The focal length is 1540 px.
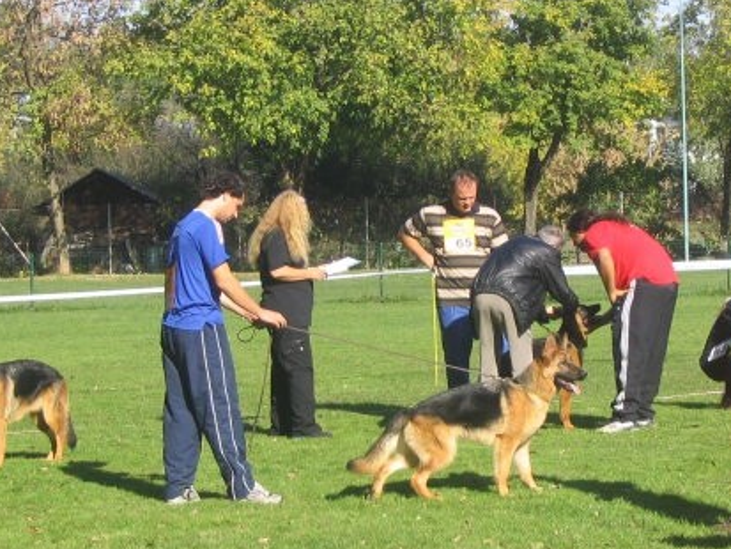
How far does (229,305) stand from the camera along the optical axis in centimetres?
1050

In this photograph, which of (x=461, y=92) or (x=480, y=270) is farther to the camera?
(x=461, y=92)

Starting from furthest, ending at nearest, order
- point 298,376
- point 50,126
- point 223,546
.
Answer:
point 50,126
point 298,376
point 223,546

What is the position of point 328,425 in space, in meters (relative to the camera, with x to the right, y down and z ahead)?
(-0.33, 1.33, 13.51)

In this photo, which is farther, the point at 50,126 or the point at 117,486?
the point at 50,126

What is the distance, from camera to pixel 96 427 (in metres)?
13.9

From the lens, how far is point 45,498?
33.6 ft

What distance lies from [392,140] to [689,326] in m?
31.5

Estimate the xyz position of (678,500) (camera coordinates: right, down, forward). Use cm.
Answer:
(193, 139, 943)

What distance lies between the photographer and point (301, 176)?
2167 inches

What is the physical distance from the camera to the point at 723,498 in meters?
9.36

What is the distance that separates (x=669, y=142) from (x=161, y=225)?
23685 millimetres

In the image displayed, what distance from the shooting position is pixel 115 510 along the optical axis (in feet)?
31.6

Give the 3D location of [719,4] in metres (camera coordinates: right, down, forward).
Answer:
(14.56, -11.10, 63.47)

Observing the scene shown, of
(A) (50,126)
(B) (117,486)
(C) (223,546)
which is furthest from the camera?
(A) (50,126)

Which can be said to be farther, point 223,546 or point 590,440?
point 590,440

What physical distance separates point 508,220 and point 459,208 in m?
50.9

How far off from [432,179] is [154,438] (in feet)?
152

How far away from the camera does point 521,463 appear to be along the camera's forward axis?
32.8 feet

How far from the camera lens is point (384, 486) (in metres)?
10.3

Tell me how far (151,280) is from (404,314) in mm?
19298

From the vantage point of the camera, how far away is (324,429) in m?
13.2

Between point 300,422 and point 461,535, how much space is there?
4.33 meters
